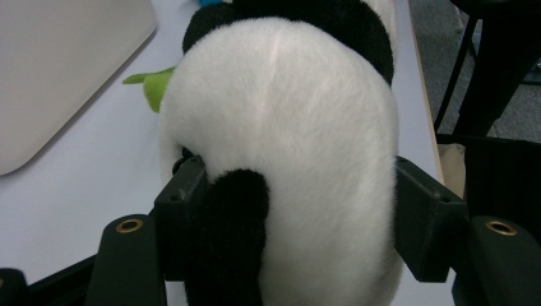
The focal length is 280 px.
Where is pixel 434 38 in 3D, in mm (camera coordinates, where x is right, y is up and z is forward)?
(770, 538, 1292)

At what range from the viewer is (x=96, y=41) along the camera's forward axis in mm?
262

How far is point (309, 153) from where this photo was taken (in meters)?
0.077

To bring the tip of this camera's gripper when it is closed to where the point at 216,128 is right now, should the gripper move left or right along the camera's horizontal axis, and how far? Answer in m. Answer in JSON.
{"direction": "left", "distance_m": 0.026}

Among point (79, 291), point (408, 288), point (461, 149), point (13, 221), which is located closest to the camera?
point (79, 291)

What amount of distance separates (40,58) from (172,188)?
23.1 cm

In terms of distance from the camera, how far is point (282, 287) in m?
0.080

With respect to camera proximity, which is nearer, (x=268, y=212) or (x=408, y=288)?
(x=268, y=212)

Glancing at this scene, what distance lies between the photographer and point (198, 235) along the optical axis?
68 mm

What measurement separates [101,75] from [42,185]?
4.61 inches

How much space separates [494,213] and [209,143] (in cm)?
32.0

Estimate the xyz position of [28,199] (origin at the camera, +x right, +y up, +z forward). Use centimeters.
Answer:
(-19.7, -3.8, 22.4)

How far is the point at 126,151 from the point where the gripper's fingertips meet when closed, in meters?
0.189

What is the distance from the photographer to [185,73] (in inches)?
3.46

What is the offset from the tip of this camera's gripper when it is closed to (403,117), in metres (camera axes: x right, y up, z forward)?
(0.106, 0.038, 0.126)

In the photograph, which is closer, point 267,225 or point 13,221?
point 267,225

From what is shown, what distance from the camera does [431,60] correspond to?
122.0 centimetres

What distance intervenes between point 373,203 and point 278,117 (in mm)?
36

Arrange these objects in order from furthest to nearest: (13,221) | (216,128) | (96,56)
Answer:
(96,56) → (13,221) → (216,128)

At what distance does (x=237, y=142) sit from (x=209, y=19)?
0.209 ft

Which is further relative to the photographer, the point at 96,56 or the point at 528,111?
the point at 528,111

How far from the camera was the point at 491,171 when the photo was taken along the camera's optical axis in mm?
316

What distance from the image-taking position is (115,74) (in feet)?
0.986

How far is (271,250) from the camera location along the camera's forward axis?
0.077 meters

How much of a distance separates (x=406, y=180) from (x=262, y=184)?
4.1 cm

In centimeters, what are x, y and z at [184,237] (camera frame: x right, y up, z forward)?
(-2.2, -2.1, 7.0)

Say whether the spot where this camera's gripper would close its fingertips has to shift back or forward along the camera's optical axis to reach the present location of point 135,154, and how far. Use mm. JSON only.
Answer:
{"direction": "forward", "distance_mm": 127}
